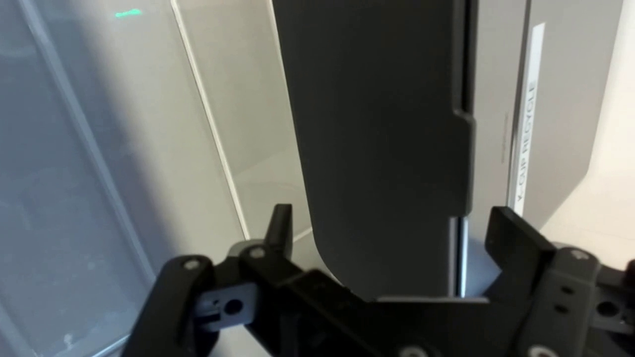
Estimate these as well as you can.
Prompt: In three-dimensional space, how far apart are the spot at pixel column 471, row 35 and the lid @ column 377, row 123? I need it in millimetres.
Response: Straight line: 59mm.

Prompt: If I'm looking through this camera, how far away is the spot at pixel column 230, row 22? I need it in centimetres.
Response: 35.4cm, roughly.

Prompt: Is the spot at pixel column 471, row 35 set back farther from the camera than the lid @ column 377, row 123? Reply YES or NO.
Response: NO

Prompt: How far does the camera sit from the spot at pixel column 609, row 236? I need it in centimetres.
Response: The spot at pixel column 609, row 236 sits about 32.3cm away.

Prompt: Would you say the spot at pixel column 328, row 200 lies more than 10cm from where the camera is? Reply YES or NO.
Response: YES

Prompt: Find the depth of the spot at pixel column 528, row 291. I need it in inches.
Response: 5.1in.

